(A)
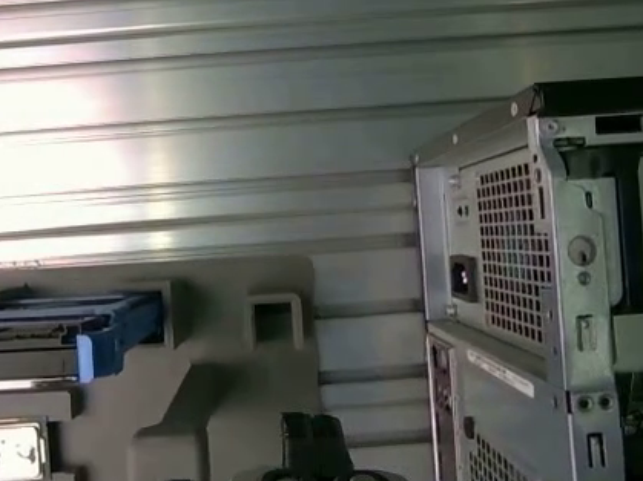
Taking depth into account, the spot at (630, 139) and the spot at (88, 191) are 29cm apart.
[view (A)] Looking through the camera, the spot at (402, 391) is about 38cm away.
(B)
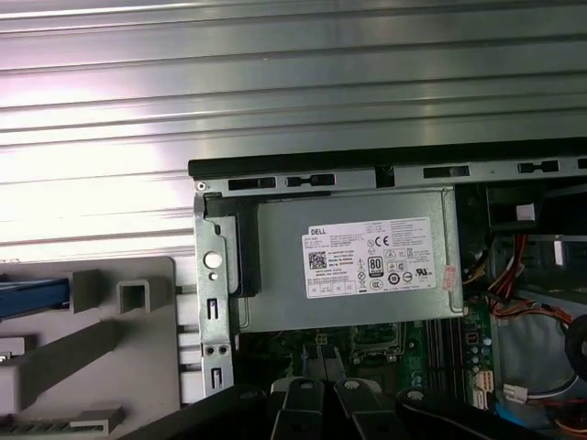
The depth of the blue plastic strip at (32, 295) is 29cm.
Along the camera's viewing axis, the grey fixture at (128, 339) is 36cm out.
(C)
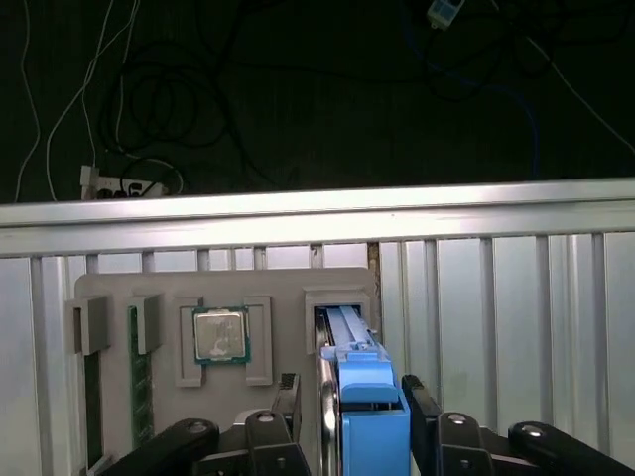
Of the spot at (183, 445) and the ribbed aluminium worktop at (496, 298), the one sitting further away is the ribbed aluminium worktop at (496, 298).
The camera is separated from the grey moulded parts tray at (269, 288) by 27cm.
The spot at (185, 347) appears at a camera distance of 26cm.
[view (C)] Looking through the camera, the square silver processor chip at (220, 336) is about 26cm away.
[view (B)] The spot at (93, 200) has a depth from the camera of 37cm.
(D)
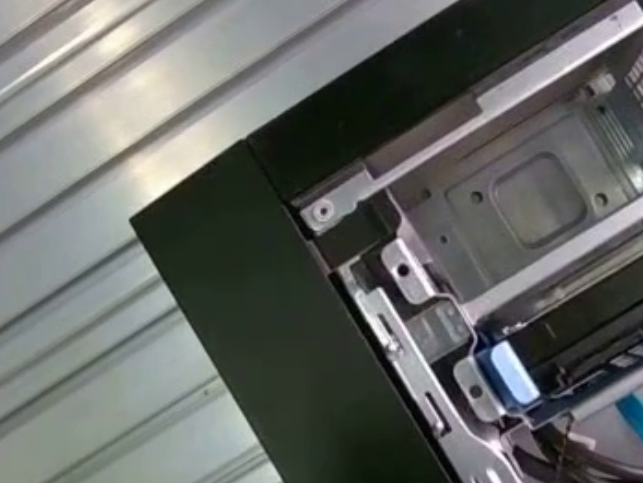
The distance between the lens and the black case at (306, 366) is 17cm.
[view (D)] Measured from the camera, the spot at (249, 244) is 18cm away.
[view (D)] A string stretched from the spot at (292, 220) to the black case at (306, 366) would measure 3cm.
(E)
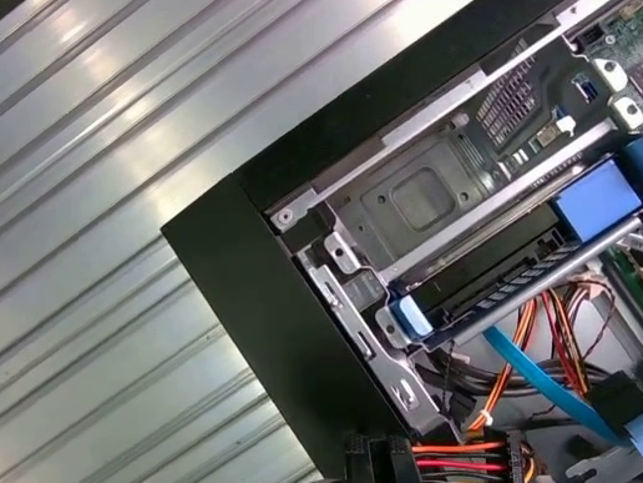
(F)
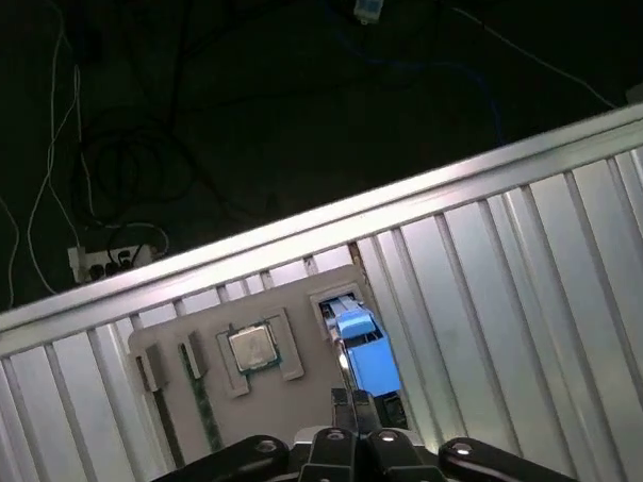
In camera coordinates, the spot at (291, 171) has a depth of 121cm.
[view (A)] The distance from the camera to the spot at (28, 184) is 36cm.
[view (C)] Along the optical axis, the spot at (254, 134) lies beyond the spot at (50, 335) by 83cm.
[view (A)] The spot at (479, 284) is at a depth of 32cm.
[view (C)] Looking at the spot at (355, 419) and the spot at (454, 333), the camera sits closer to the spot at (355, 419).
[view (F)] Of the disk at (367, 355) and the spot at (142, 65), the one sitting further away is the spot at (142, 65).
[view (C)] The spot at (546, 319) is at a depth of 28cm.
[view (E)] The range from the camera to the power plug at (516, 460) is 17cm.
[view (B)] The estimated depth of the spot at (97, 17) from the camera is 38cm.
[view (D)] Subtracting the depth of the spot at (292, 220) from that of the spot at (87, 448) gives 20cm.
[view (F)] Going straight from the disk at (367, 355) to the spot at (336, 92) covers 112cm.
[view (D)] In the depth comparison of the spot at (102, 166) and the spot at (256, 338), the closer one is the spot at (256, 338).
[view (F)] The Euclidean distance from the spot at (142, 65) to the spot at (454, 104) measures 91cm.
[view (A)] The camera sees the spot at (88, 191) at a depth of 36cm.
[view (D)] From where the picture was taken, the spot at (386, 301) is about 18cm away.
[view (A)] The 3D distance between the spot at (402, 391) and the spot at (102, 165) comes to 23cm.
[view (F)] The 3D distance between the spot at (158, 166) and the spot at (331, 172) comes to 49cm.
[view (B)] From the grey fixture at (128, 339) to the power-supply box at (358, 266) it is 27cm.
